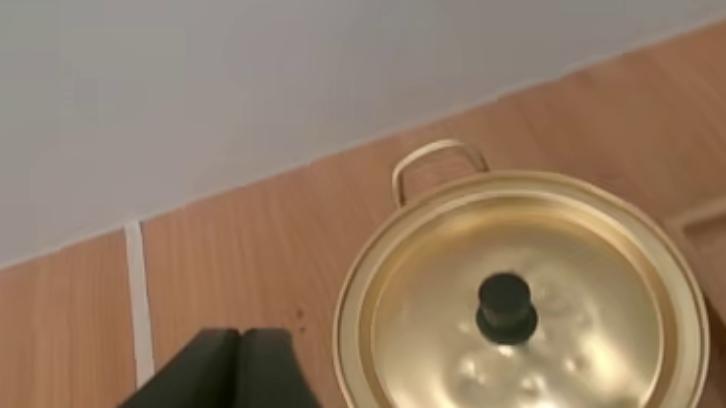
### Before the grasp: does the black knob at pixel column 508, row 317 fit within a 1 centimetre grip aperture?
no

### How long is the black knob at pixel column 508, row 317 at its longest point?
Approximately 3.3 centimetres.

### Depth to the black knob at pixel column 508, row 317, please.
I'd estimate 33.2 centimetres.

